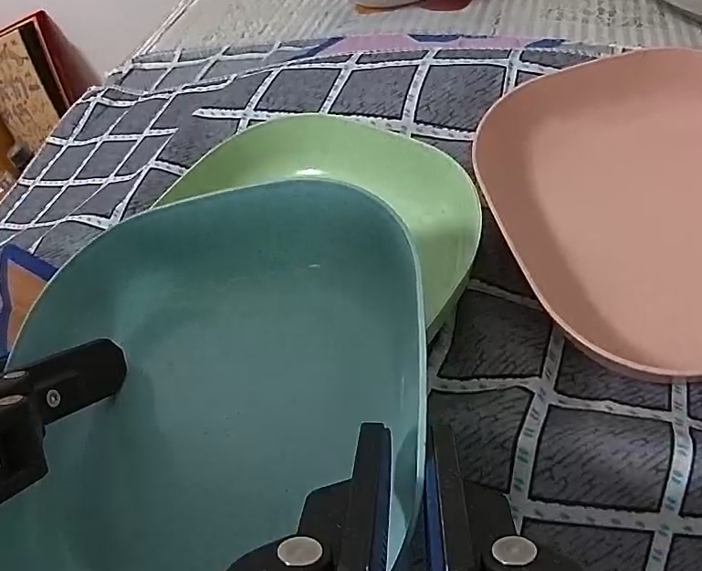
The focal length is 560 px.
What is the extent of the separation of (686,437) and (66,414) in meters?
0.180

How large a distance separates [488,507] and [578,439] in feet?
0.211

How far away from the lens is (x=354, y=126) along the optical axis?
0.762ft

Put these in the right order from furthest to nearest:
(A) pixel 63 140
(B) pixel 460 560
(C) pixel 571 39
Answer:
(A) pixel 63 140
(C) pixel 571 39
(B) pixel 460 560

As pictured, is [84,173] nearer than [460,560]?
No

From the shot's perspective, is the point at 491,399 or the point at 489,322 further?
the point at 489,322

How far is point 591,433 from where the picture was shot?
14.0 centimetres

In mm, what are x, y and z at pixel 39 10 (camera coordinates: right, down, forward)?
(-417, -358, 595)

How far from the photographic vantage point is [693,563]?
12.0cm

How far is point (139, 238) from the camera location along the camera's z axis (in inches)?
7.27

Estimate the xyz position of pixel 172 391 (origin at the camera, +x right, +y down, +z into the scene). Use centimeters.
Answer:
(-5.7, 3.3, 17.1)

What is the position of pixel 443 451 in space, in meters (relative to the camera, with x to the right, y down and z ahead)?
(0.017, 0.031, 0.102)

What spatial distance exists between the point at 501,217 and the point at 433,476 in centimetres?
10.8

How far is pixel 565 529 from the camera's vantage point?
0.134 metres

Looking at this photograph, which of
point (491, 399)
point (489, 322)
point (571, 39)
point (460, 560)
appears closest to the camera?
point (460, 560)

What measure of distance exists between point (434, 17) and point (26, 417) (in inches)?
12.27

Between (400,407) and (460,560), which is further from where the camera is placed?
(400,407)

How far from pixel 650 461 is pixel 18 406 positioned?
157mm

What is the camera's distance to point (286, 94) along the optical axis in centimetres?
27.7

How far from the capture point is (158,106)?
1.103 feet

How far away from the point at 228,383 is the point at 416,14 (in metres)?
0.268

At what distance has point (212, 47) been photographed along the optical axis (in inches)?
14.42

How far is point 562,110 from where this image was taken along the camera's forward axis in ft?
0.706
